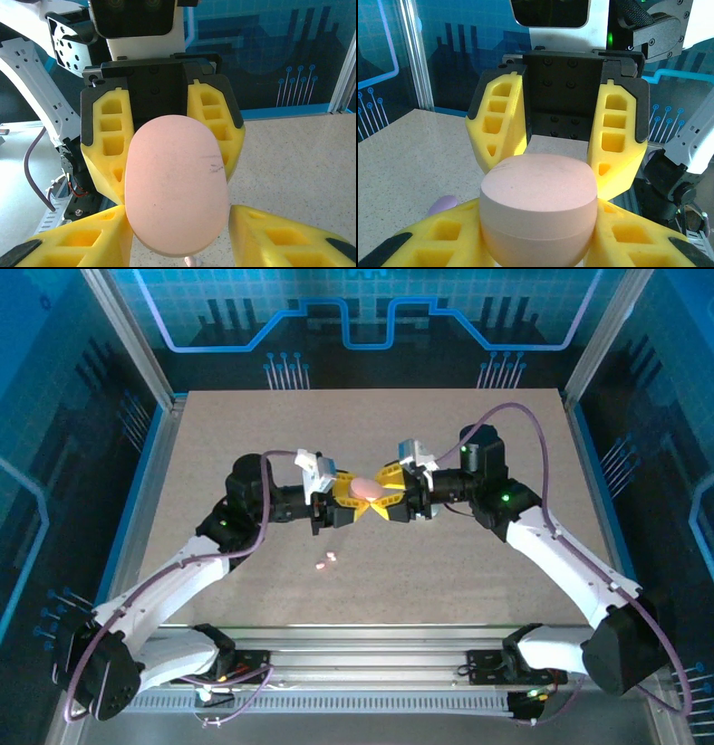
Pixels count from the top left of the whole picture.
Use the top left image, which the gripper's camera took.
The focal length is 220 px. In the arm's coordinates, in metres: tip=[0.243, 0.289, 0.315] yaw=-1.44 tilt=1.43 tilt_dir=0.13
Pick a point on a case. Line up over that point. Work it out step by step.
Case: pixel (177, 189)
Spot straight below the gripper: (181, 216)
Error right in the picture ~ -0.001 m
Error up in the picture ~ 0.000 m
Picture right, in the arm's axes = (cos(yaw), sin(yaw)) = (cos(-1.44), sin(-1.44)) = (0.130, -0.991)
Picture up, in the arm's axes = (-sin(yaw), cos(yaw)) = (0.991, 0.130)
Move = error right * picture right + error up * picture up = -0.001 * (0.130, -0.991) + 0.000 * (0.991, 0.130) = (0.000, 0.001) m
Target = tip + move = (0.243, 0.289) + (0.000, 0.001) = (0.243, 0.290) m
Distance to move = sqrt(0.000**2 + 0.001**2) = 0.001 m
Lined up before moving (within 0.02 m)? 0.001 < 0.02, so yes
